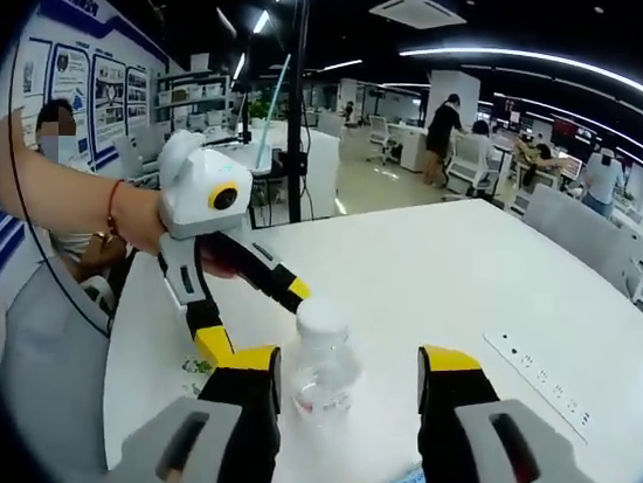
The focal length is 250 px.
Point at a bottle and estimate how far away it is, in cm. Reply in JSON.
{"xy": [324, 365], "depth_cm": 14.2}
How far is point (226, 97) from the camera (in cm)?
345.3
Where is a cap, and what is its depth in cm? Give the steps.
Location: (322, 321)
Edges: (297, 320), (347, 320)
Apparent size = 347 - 297 = 50 px
Physical size ~ 2.9 cm
Depth = focal length * physical size / apparent size = 250 * 2.9 / 50 = 14.5 cm
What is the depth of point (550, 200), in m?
0.731
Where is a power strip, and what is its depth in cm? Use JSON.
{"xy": [534, 373], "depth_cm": 24.9}
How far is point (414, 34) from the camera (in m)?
3.485
